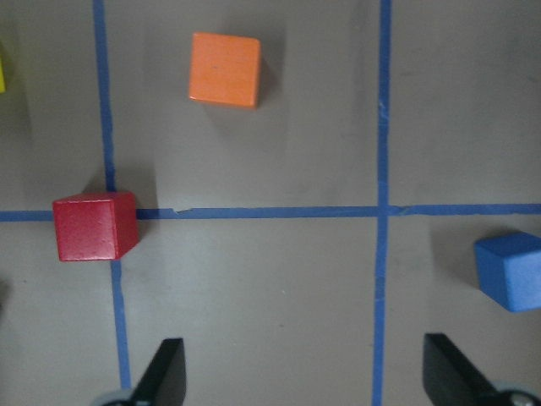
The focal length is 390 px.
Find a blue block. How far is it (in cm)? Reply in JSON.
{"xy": [508, 258], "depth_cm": 31.5}
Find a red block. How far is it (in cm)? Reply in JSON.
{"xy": [95, 223], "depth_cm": 30.8}
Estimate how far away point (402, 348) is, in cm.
37.9
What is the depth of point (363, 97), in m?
0.34
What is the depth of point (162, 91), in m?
0.34
